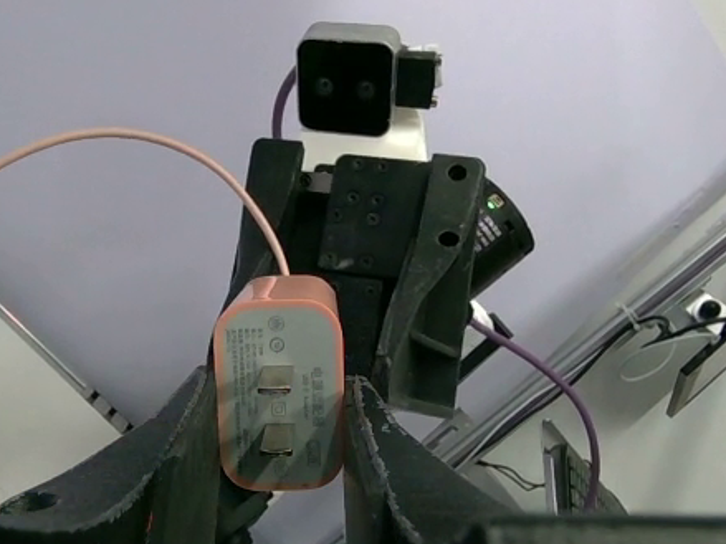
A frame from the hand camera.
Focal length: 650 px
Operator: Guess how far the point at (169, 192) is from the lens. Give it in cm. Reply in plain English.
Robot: In camera coordinates, the point at (169, 192) has a depth of 76.3 cm.
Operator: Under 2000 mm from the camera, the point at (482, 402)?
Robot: yes
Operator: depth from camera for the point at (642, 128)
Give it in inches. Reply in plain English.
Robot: The point at (642, 128) lies at roughly 32.0 in from the camera.
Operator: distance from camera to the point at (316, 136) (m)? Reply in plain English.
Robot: Looking through the camera, the point at (316, 136) is about 0.298 m away.
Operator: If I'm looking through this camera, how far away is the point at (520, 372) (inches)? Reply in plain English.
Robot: The range from the camera to the point at (520, 372) is 33.9 in.
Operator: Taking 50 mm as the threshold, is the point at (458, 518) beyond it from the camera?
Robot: yes
